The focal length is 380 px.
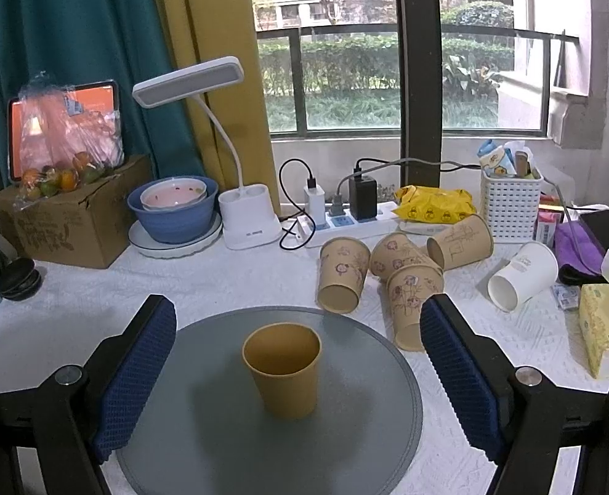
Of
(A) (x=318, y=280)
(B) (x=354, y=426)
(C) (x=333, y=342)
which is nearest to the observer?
(B) (x=354, y=426)

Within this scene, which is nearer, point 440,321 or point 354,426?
point 440,321

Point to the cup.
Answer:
(283, 370)

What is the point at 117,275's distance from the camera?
548 mm

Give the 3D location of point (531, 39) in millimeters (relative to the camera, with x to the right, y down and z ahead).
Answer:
(1037, -888, 1245)

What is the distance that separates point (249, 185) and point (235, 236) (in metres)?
0.113

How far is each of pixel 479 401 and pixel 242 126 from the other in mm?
602

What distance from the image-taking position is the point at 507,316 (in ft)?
1.365

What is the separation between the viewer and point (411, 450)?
0.293 metres

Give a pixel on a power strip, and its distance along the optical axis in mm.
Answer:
(353, 221), 630 mm

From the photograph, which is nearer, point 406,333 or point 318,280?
point 406,333

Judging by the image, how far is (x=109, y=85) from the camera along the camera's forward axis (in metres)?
0.594

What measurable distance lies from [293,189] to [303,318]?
0.344 metres

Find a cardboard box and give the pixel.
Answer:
[76, 218]

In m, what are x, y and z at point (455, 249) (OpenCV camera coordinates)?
(0.210, 0.007, 0.492)

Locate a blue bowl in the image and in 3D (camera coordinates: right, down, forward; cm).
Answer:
[174,218], at (-20.8, -4.4, 57.2)

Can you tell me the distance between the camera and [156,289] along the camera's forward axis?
521 mm

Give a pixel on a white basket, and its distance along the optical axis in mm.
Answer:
(513, 202), 522 mm

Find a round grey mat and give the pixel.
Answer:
(205,458)

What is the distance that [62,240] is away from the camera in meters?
0.537

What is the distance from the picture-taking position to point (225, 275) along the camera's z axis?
54.8 cm

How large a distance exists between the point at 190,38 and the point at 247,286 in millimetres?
426

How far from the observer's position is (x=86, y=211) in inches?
19.85
